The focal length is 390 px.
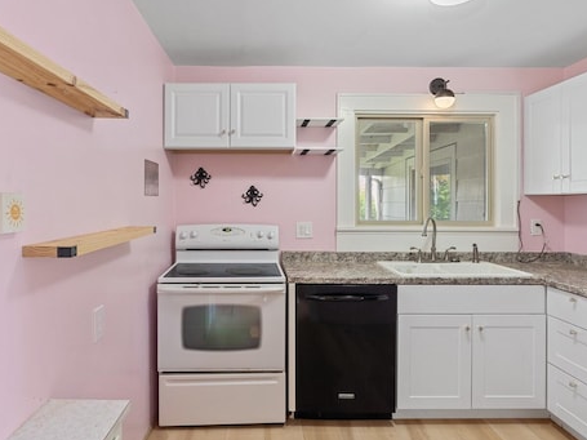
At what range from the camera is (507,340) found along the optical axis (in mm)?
2454

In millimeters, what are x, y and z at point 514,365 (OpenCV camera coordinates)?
(1291, 857, 2462)

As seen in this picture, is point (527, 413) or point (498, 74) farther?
point (498, 74)

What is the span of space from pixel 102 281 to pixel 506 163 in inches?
114

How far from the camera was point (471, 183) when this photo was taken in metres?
3.17

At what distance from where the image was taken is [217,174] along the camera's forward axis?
9.51 ft

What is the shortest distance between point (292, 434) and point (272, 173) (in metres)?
1.71

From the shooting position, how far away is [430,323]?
242 cm

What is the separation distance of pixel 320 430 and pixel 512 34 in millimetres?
2604

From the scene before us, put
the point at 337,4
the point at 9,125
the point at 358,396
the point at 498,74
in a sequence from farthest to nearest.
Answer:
1. the point at 498,74
2. the point at 358,396
3. the point at 337,4
4. the point at 9,125

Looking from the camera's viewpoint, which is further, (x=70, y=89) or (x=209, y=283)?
(x=209, y=283)

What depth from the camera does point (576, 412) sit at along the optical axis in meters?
2.26

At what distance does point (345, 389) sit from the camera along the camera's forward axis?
2388 millimetres

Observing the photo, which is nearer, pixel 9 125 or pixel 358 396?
pixel 9 125

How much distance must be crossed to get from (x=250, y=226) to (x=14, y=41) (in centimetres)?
213

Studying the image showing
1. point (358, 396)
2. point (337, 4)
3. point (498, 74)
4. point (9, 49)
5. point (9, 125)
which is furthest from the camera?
point (498, 74)

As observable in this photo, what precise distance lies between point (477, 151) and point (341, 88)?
3.86 ft

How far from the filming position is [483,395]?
246 cm

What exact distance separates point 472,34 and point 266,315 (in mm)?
2072

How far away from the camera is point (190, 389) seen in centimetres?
226

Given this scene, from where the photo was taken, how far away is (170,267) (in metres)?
2.66

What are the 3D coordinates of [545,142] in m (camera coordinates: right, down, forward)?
(1.71, -0.53, 2.82)

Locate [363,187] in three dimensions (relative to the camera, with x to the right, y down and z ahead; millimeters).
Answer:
(531, -253, 3097)
